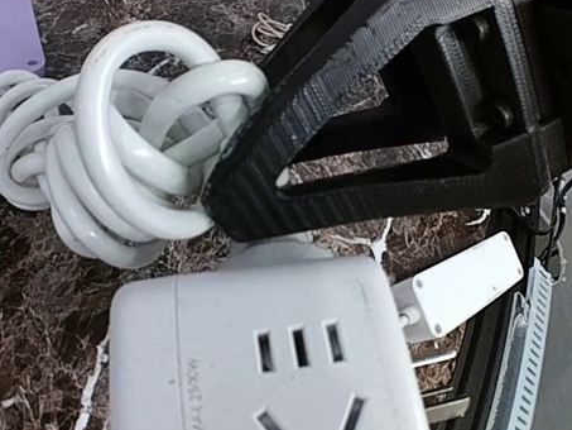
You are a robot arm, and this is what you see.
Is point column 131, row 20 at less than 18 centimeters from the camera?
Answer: no
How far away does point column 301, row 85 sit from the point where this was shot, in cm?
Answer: 8.9 centimeters
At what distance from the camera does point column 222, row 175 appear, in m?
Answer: 0.100 meters
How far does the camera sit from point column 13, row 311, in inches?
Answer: 7.7 inches
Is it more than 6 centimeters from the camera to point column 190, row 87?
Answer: yes
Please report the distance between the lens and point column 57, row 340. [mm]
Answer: 201 millimeters
